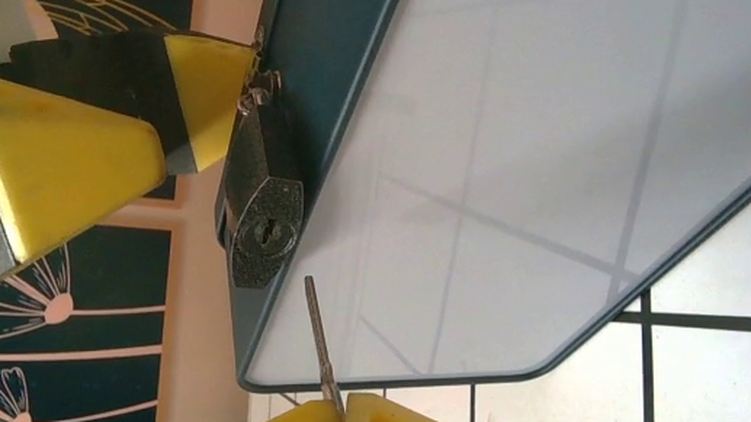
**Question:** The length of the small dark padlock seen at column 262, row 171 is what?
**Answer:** 58 mm.

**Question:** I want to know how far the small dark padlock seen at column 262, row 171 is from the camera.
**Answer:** 129 mm.

